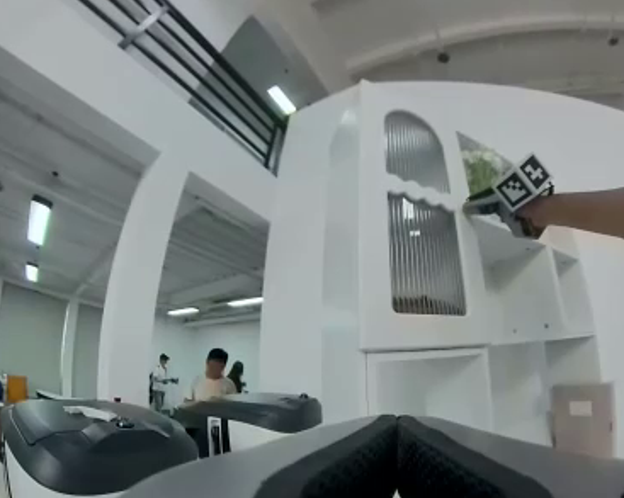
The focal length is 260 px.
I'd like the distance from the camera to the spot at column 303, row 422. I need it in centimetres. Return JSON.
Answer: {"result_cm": 97.8}
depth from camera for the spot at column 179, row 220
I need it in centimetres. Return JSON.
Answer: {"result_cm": 264.7}
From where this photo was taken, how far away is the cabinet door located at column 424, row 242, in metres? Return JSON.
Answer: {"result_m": 0.473}
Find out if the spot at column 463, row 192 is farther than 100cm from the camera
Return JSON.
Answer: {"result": false}
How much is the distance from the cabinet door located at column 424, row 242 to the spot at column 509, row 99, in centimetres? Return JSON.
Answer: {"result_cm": 179.8}
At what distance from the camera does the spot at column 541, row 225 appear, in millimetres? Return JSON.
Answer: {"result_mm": 367}
